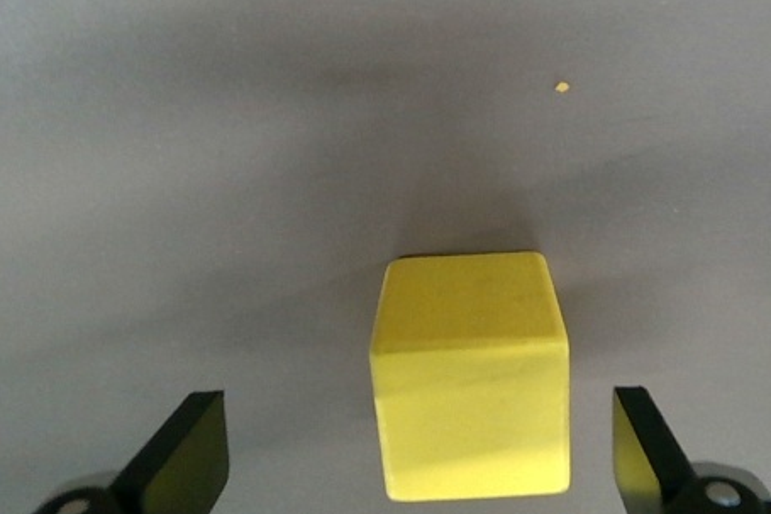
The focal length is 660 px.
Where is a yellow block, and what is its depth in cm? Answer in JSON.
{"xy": [473, 372], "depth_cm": 16.0}
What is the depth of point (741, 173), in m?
0.198
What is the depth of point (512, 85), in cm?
18.9
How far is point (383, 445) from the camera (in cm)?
16.9
